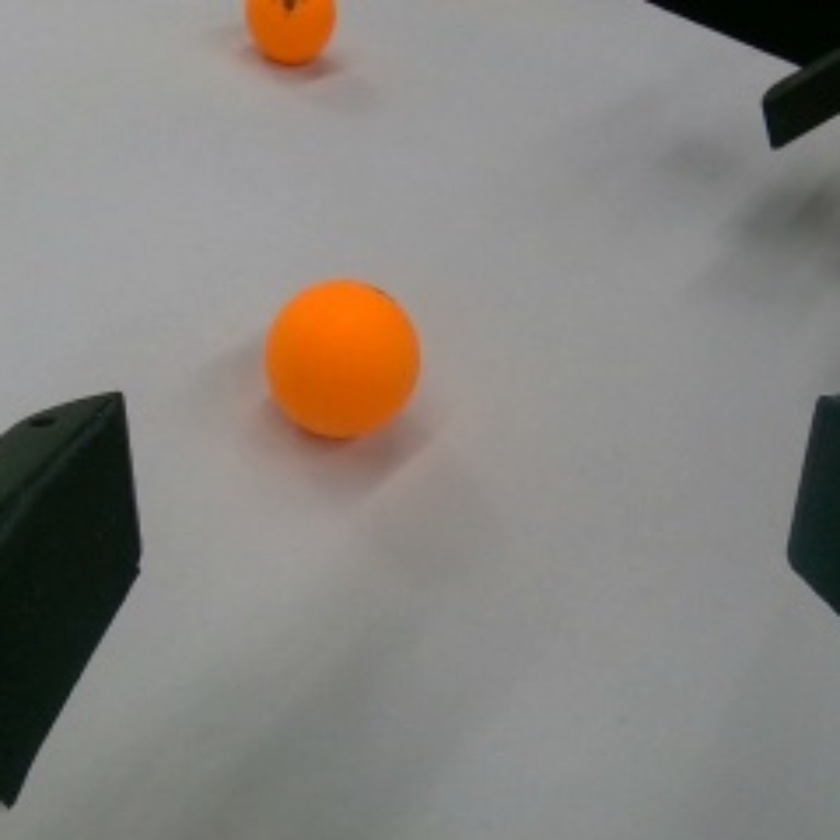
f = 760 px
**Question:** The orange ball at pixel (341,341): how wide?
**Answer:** 3.8 cm

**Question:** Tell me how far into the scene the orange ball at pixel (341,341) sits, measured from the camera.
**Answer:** 18.5 cm

